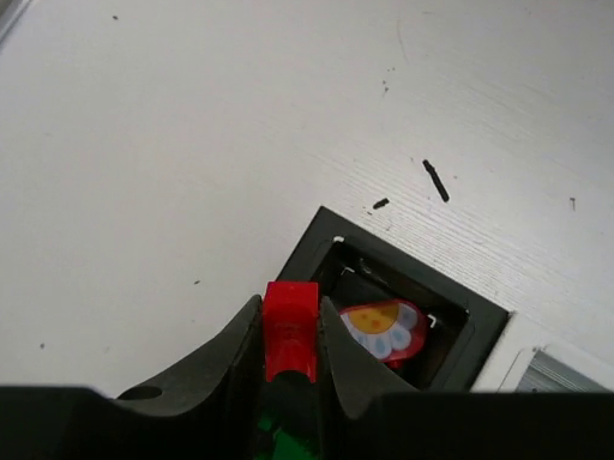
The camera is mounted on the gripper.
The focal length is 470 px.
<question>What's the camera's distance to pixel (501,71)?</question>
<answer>0.385 m</answer>
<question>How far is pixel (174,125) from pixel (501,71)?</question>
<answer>0.276 m</answer>
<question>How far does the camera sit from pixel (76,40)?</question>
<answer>0.441 m</answer>
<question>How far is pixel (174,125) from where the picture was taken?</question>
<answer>0.410 m</answer>
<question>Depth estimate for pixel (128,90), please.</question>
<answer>0.423 m</answer>
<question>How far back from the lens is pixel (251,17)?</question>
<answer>0.423 m</answer>
